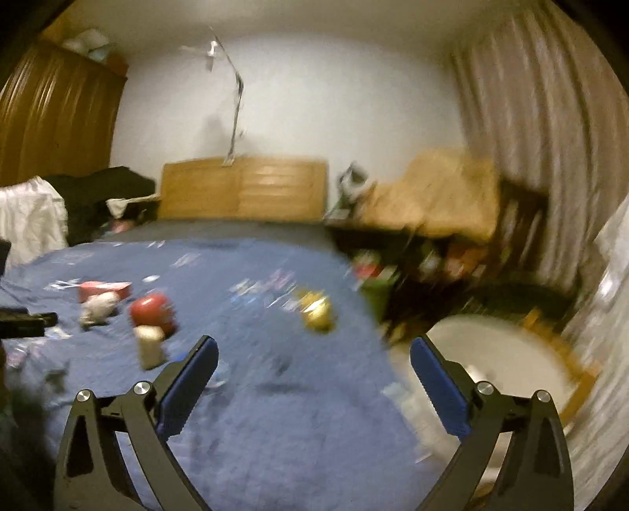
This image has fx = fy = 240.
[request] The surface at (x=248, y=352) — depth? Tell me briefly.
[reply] Around 0.27 metres.
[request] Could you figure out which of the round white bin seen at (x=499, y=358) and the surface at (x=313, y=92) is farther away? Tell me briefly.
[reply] The more distant is the surface at (x=313, y=92).
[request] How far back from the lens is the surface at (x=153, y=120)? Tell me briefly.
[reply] 1.65 metres.
